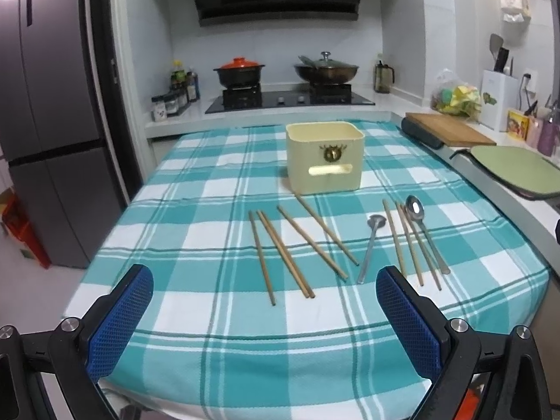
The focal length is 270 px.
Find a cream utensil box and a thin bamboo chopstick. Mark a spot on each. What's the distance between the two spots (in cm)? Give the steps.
Cream utensil box: pixel (324, 152), depth ≈ 52.7 cm
Thin bamboo chopstick: pixel (326, 257), depth ≈ 39.6 cm
Offset across the image ≈ 18.3 cm
Depth offset = 52.7 - 39.6 = 13.1 cm
Distance = sqrt(offset across the image^2 + depth offset^2) = sqrt(18.3^2 + 13.1^2) = 22.5 cm
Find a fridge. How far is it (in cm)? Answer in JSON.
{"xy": [47, 111], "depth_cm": 89.2}
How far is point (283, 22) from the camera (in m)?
1.30
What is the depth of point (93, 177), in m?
1.06
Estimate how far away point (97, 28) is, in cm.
72.4
